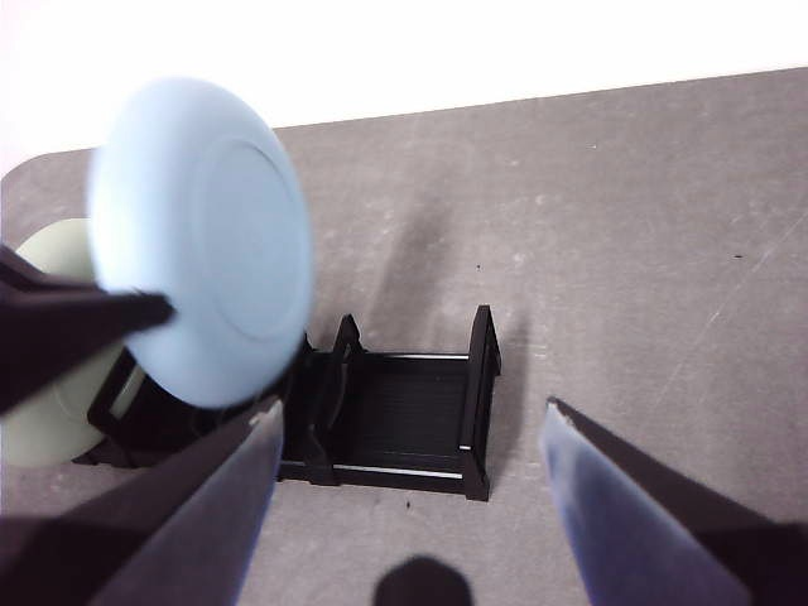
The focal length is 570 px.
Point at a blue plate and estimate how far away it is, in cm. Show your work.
Pixel: (208, 240)
Edge pixels: (160, 79), (241, 403)
Span in the image = sqrt((241 - 160)^2 + (403 - 79)^2) = 334 px
Actual span ≈ 16.5 cm
Distance from the camera = focal length * actual span / span in the image = 570 * 16.5 / 334 = 28.2 cm
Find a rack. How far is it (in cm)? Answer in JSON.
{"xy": [405, 437], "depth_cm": 44.8}
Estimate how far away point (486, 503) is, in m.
0.406
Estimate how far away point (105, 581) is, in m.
0.066
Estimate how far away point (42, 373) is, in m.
0.206
